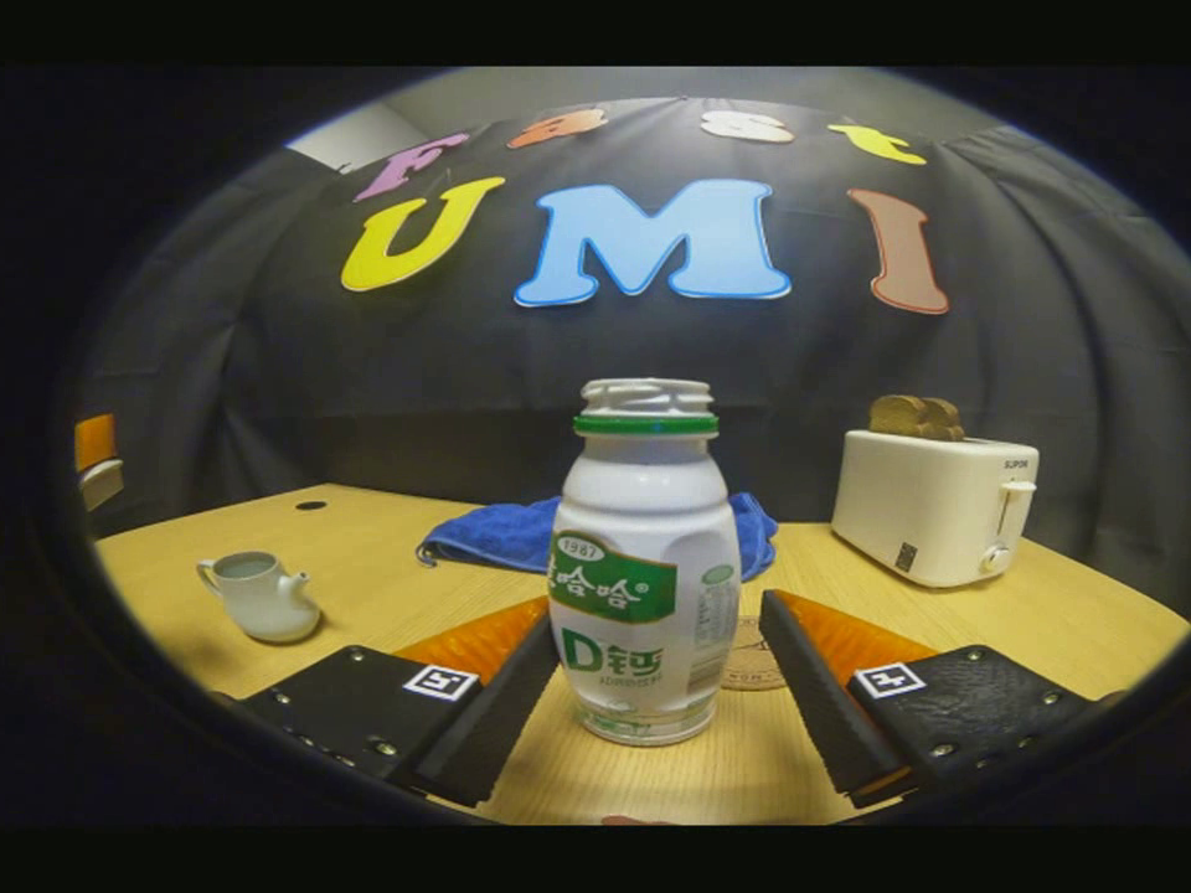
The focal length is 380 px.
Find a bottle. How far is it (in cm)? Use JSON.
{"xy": [643, 568], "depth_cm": 9.6}
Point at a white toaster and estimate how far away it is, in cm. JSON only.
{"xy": [934, 494], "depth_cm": 25.5}
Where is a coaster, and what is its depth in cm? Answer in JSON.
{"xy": [753, 674], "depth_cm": 18.9}
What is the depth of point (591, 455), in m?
0.11
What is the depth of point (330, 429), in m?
0.50
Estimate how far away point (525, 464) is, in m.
0.49
